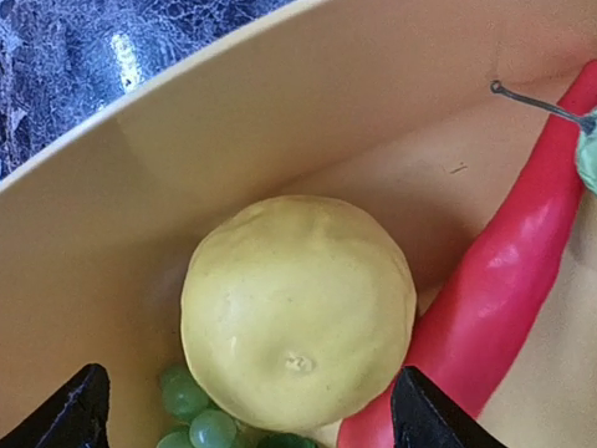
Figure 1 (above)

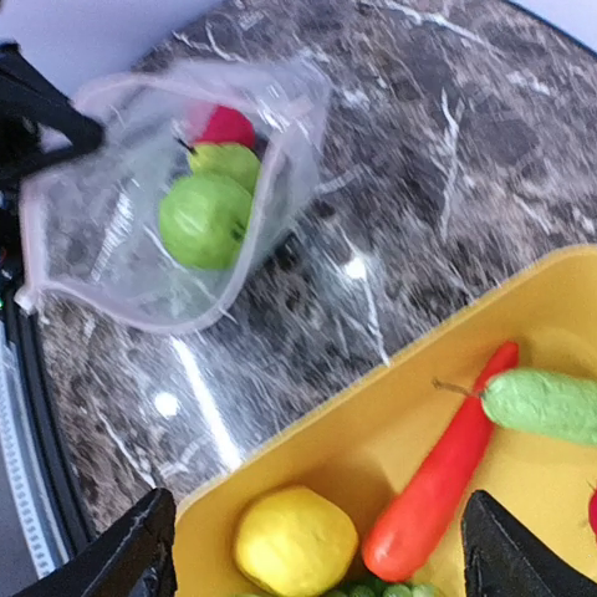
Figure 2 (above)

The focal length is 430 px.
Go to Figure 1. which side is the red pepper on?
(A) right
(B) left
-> A
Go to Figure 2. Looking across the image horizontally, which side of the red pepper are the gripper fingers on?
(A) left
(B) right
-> A
